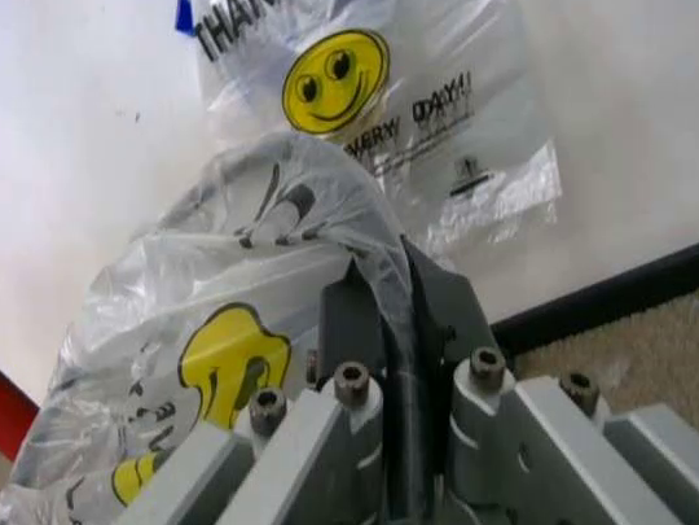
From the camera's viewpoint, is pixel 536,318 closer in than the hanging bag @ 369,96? Nope.
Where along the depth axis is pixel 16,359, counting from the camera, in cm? Roughly 72.8 centimeters.
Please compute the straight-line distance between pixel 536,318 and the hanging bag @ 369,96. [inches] They're about 12.8 inches apart.
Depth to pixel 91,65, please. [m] The camera is 0.462 meters from pixel 91,65.
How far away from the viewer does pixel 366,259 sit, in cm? It's 12.3 centimeters away.
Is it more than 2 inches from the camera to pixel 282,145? Yep.
